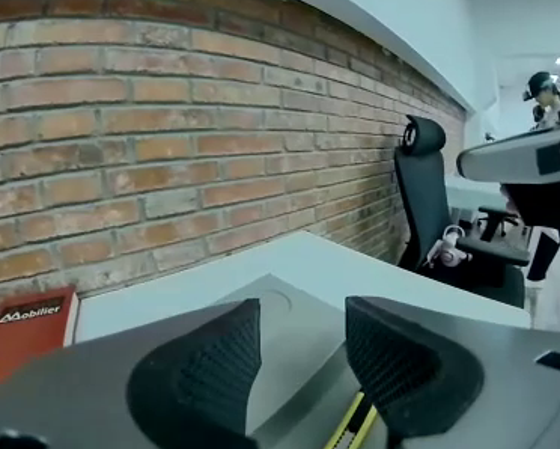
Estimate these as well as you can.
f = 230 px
Q: Point column 363, row 345 is how far from the camera, in millimetres?
A: 86 mm
Q: If I drew a straight line from point column 363, row 345 to point column 223, row 8, how long would it be, in millimetres?
A: 616 mm
Q: Range to point column 480, row 54, in millimetres?
A: 1501 mm
Q: Need depth of point column 307, row 56 from the camera. Report lengths in millimetres.
A: 530 mm
Q: Distance of point column 109, row 169 from the lens, in millimetres?
A: 356 mm
